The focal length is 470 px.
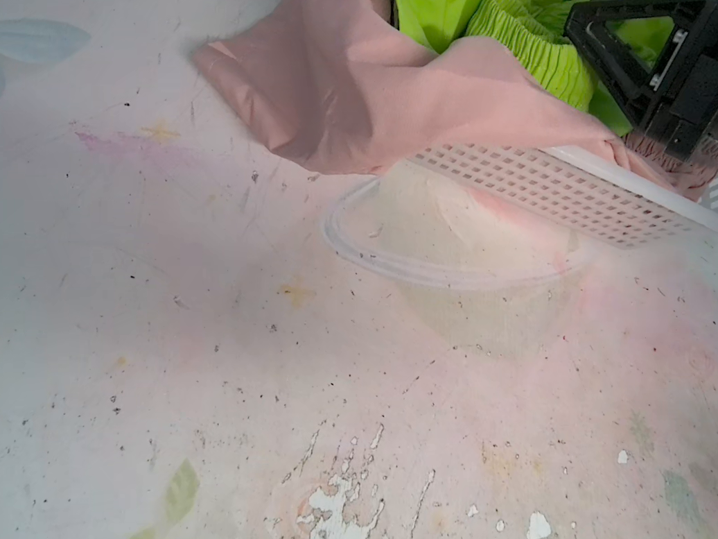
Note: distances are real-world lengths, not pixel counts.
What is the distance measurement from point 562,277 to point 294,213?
0.239 m

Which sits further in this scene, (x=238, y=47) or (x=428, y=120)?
(x=238, y=47)

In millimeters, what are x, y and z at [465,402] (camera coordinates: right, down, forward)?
(79, 93, 332)

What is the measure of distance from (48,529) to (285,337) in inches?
6.11

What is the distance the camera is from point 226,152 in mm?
348

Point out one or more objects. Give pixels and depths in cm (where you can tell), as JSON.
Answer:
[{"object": "clear plastic bowl", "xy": [456, 279]}, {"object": "white perforated basket", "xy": [543, 193], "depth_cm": 37.4}]

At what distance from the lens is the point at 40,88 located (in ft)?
1.067

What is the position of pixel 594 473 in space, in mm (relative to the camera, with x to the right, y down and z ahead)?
(187, 151, 344)

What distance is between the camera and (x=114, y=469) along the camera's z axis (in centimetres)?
25.4

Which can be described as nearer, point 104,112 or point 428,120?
point 428,120

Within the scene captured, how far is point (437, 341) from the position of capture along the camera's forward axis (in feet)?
1.127

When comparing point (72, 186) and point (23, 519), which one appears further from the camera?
point (72, 186)

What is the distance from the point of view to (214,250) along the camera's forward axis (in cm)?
31.8

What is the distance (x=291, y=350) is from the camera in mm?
308

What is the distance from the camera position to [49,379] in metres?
0.262

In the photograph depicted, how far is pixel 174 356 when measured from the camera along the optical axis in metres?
0.285

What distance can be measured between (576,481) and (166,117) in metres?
0.391

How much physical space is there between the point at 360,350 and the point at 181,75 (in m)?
0.227
